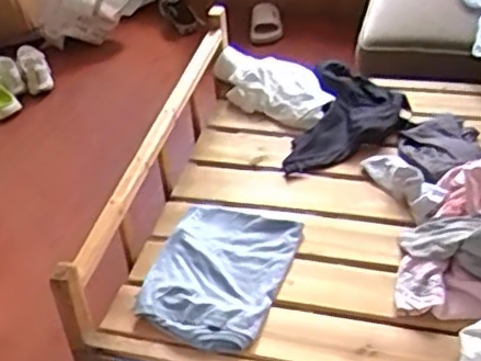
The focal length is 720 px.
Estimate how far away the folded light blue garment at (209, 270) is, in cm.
135.5
